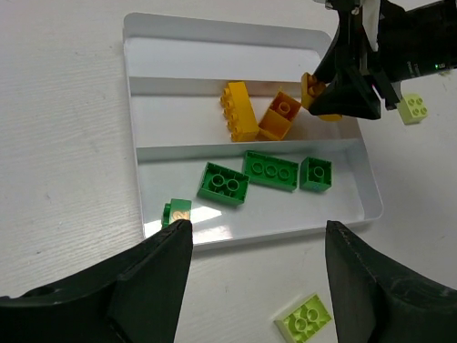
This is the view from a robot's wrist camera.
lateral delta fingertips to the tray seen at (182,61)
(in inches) 4.0 inches to the left
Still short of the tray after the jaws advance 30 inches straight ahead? no
